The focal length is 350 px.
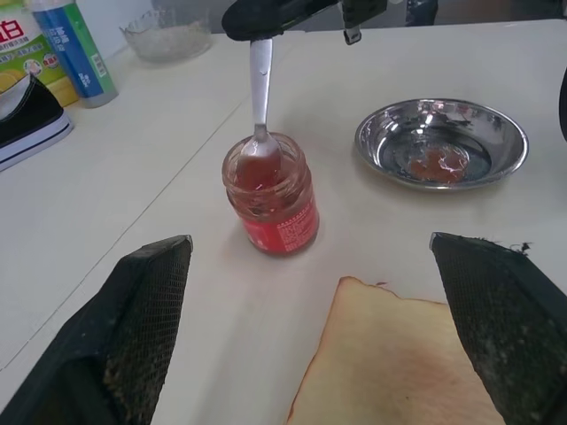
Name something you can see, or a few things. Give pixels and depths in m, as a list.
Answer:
- spoon (261,88): 0.214 m

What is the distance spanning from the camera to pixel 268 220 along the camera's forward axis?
0.236 meters

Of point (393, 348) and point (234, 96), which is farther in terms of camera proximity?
point (234, 96)

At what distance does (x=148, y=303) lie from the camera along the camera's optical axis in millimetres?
70

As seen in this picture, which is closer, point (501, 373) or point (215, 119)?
point (501, 373)

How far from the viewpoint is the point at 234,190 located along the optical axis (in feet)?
0.769

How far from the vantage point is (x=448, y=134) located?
0.330m

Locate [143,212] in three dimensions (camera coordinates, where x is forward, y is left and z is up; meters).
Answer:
(0.325, 0.130, 0.002)

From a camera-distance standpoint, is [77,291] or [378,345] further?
[77,291]

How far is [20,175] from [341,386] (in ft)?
1.468

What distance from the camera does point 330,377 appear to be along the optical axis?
18.2cm

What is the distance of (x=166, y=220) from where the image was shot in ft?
1.026

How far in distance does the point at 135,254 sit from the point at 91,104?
0.554 meters

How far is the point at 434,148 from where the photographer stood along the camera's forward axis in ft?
1.060

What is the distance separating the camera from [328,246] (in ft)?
0.868

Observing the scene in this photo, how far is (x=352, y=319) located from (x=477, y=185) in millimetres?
148

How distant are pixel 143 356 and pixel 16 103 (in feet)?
1.750

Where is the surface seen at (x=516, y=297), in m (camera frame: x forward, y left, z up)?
(0.066, -0.044, -0.016)
